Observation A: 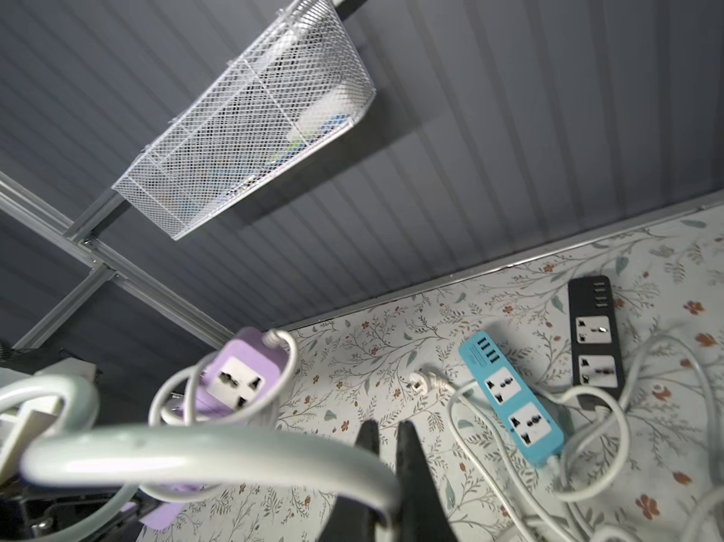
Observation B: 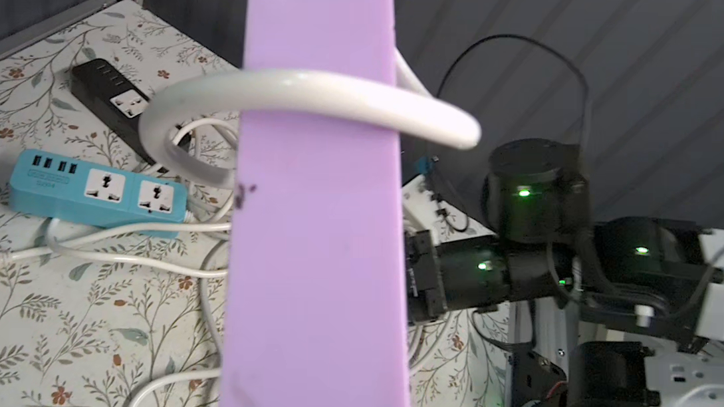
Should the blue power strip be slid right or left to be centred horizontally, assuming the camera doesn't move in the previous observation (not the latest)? Left.
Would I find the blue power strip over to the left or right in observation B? Left.
